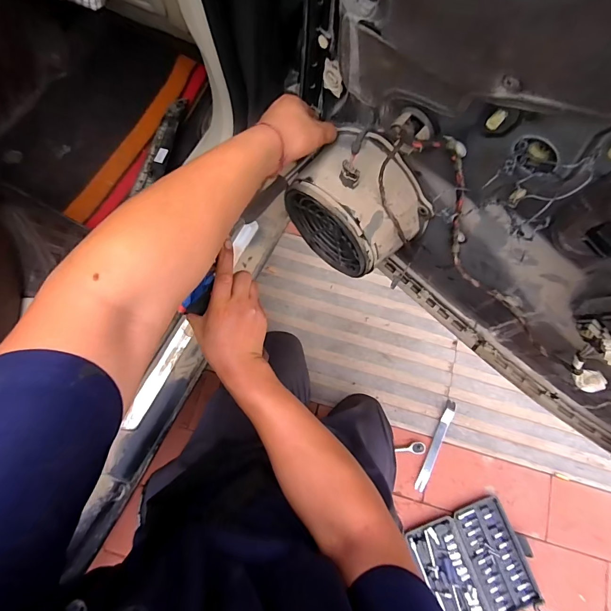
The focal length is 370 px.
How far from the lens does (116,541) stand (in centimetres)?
56.7

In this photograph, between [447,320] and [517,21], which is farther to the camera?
[447,320]

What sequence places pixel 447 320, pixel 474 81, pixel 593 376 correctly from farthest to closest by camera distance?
1. pixel 447 320
2. pixel 593 376
3. pixel 474 81

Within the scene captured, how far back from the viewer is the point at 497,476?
3.048 ft

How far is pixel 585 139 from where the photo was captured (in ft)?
0.90

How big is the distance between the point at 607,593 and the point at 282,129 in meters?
1.25

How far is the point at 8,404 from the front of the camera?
0.610 feet

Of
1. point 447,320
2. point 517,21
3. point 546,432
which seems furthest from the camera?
point 546,432

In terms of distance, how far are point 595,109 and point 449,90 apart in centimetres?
10.7

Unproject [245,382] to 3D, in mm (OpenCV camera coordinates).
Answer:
(-73, 93, 446)

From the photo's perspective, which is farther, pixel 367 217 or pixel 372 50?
pixel 367 217

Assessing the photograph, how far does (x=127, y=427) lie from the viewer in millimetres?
597

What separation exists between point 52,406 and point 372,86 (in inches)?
15.08

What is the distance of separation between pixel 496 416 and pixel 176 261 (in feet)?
3.16

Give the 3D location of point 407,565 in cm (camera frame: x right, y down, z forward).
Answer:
(9.6, 24.5, 34.5)

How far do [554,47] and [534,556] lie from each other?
1069 millimetres

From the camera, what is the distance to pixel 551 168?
31.4 centimetres

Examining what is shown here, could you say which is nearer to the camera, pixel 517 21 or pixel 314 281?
pixel 517 21

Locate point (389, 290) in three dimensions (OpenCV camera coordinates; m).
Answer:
(0.222, -0.039, 0.969)

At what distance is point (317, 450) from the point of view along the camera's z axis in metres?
0.41

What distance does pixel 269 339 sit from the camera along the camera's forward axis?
77.6cm

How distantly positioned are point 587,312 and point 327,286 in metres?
0.70

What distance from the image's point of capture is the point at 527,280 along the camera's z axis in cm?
43.7
